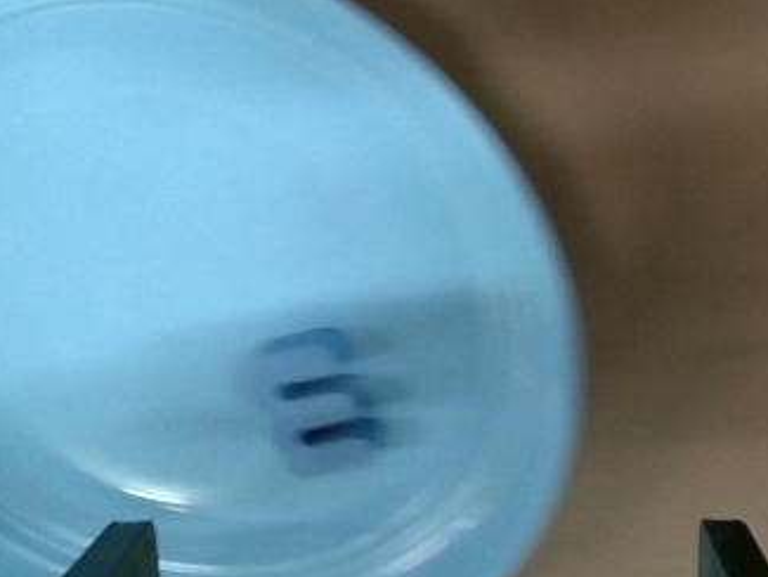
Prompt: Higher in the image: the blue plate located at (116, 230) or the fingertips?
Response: The blue plate located at (116, 230) is higher in the image.

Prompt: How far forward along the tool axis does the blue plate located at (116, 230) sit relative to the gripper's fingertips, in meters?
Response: It's 0.052 meters.

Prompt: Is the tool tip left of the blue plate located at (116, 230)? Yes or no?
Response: No.

